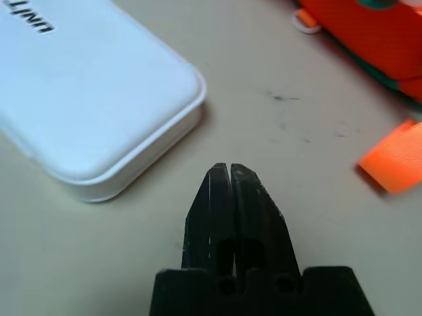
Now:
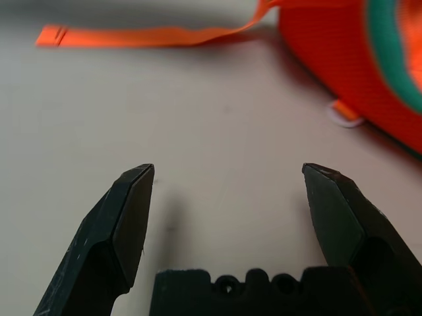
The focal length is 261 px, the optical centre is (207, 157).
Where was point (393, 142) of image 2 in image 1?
[342, 50]
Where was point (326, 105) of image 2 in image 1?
[292, 13]
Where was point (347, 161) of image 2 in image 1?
[300, 58]
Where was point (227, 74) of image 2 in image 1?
out of view
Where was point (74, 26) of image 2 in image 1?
out of view
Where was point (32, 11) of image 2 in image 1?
out of view
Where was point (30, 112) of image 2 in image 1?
out of view
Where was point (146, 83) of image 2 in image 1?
out of view
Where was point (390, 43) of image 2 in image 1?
out of view
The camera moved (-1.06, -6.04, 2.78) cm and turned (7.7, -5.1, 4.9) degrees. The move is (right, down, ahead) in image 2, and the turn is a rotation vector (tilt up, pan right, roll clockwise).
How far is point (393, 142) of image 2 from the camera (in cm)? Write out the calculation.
Match in image 1: (342, 50)
Lens distortion: small
With the camera's turn undone = (342, 50) rotated by (-7.7, 5.1, -4.9) degrees = (357, 73)
Parallax in y = 73 - 142 = -69 px
Pixels from centre = 73 - 157 = -84 px
Depth = (focal length * move down - pixels from centre * move ahead) / parallax = (261 * (-6.04) - (-84) * 2.78) / (-69) = (-1576.44 - (-233.52)) / (-69) = -1342.92 / (-69) = 19.5 cm
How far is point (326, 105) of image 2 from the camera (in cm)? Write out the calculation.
Match in image 1: (292, 13)
Lens distortion: small
With the camera's turn undone = (292, 13) rotated by (-7.7, 5.1, -4.9) degrees = (301, 45)
Parallax in y = 45 - 105 = -60 px
Pixels from centre = 45 - 157 = -112 px
Depth = (focal length * move down - pixels from centre * move ahead) / parallax = (261 * (-6.04) - (-112) * 2.78) / (-60) = (-1576.44 - (-311.36)) / (-60) = -1265.08 / (-60) = 21.1 cm
